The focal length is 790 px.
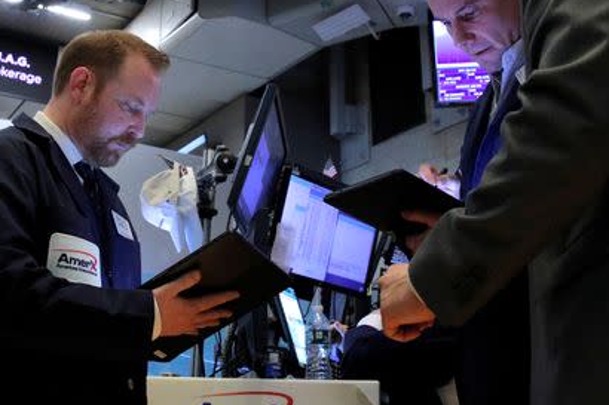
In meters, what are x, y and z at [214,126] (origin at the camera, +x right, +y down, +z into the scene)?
(-0.98, -0.82, 8.47)

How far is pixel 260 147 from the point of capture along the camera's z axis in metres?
2.56

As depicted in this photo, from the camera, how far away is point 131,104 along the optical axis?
2126 mm

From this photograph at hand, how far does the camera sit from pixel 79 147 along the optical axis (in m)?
2.07

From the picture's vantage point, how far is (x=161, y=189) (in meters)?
2.82

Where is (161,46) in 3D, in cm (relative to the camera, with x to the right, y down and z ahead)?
(-128, -139, 687)

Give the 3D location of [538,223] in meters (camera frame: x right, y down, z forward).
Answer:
(0.32, 0.03, 1.11)

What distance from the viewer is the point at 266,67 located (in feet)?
24.0

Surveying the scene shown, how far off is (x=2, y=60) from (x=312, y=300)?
5680mm

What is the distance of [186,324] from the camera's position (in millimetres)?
1590

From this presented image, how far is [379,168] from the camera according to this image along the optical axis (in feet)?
24.9

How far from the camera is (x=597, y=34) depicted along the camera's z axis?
1096 mm

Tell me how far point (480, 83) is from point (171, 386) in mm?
4017

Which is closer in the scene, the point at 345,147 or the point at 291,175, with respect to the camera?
the point at 291,175

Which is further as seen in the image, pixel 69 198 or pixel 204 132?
pixel 204 132

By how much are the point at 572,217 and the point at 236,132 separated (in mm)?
7008

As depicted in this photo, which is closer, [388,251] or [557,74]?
[557,74]

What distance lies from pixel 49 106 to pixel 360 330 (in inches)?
41.2

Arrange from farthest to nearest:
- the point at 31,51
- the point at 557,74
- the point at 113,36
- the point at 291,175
the point at 31,51 > the point at 291,175 > the point at 113,36 > the point at 557,74

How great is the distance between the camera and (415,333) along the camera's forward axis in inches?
60.8

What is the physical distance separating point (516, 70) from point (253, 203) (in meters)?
1.10

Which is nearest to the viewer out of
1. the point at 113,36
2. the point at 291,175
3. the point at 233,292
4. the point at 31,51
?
the point at 233,292

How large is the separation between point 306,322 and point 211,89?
500 centimetres
